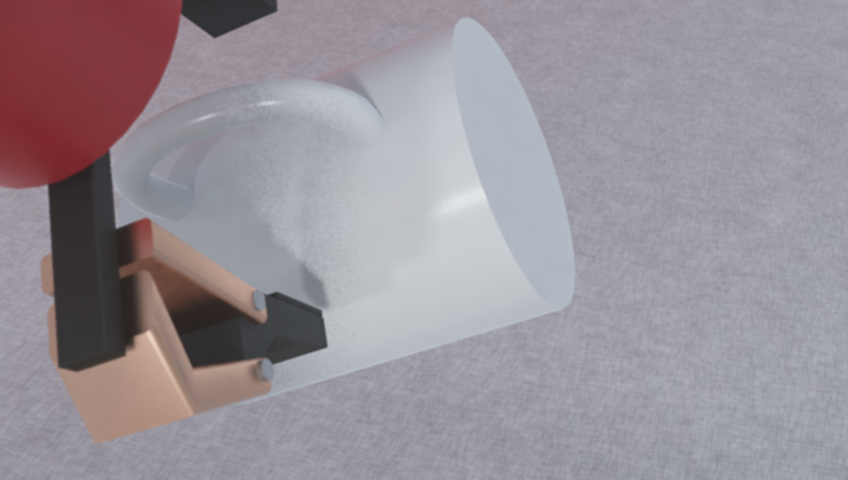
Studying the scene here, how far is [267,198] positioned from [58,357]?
100 mm

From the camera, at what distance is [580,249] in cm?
190.9

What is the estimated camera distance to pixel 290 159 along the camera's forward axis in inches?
11.48

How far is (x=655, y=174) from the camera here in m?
2.138

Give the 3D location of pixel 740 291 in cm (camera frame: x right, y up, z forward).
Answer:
(50.6, -8.2, 179.9)

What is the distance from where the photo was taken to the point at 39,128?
193 mm

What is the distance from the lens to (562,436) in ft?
4.942

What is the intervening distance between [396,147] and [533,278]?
1.92 inches

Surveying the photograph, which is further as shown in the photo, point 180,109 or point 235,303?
point 180,109

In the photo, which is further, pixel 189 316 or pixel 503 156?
pixel 503 156

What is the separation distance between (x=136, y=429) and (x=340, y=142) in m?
0.103

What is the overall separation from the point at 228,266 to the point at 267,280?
1.1 centimetres

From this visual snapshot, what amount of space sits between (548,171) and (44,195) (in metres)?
1.886

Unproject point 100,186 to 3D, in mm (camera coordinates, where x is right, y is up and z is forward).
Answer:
(-60, 10, 209)

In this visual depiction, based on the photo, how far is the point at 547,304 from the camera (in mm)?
295

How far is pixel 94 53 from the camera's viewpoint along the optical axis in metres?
0.190

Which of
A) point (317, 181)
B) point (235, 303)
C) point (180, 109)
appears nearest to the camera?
point (235, 303)

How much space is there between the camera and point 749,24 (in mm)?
2812

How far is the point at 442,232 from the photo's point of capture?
0.278 m

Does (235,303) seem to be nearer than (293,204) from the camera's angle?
Yes

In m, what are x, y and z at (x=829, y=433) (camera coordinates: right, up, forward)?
(0.544, -0.259, 1.510)

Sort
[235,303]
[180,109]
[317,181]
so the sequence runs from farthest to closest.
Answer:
[317,181] > [180,109] > [235,303]

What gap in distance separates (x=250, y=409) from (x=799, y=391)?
30.29 inches
